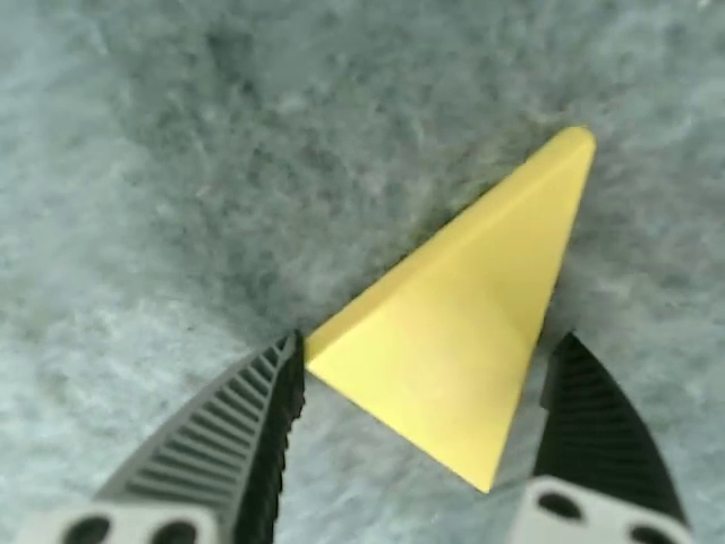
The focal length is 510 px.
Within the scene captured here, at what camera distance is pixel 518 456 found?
143 millimetres

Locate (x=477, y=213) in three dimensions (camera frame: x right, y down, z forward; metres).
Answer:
(0.023, -0.012, 0.100)

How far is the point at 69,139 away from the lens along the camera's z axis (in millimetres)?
91

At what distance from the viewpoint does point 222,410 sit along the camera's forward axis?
9.4 cm

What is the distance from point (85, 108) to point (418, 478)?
0.405ft

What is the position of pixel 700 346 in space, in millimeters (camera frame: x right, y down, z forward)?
(84, 18, 127)

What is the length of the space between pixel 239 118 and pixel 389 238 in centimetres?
3.7

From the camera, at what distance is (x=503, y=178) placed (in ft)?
0.329

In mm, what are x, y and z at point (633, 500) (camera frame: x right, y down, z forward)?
(42, 34, 78)

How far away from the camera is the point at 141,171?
0.311 feet

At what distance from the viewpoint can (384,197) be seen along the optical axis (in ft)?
0.332

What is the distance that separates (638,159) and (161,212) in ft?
0.305

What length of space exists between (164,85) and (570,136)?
7.2 centimetres

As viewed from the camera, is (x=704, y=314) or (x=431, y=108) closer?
(x=431, y=108)

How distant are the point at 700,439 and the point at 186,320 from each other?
145 mm

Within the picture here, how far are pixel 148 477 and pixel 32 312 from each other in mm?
52

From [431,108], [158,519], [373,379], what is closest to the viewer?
[158,519]

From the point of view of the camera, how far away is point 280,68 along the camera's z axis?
0.087 metres

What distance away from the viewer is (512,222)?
0.099m

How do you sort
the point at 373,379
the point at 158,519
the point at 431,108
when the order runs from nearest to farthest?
the point at 158,519 → the point at 431,108 → the point at 373,379

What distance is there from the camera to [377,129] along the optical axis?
0.307 feet

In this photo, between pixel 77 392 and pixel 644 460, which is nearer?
pixel 644 460

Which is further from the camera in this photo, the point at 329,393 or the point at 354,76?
the point at 329,393
